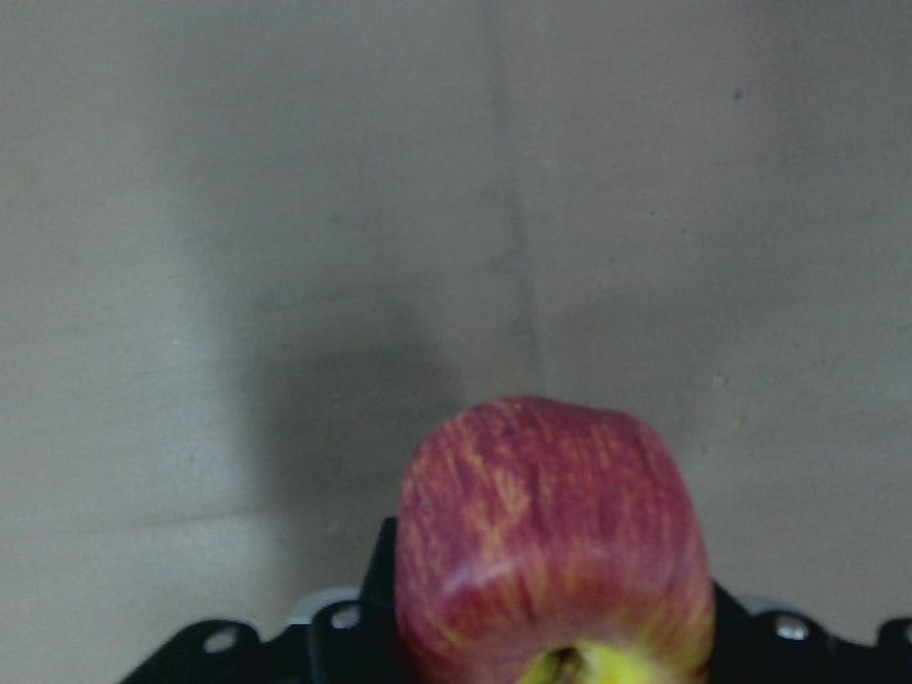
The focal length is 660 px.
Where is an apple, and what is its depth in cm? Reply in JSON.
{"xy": [552, 552], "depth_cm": 9.8}
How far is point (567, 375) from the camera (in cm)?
17.7
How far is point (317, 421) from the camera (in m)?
0.185
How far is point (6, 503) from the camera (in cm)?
19.7
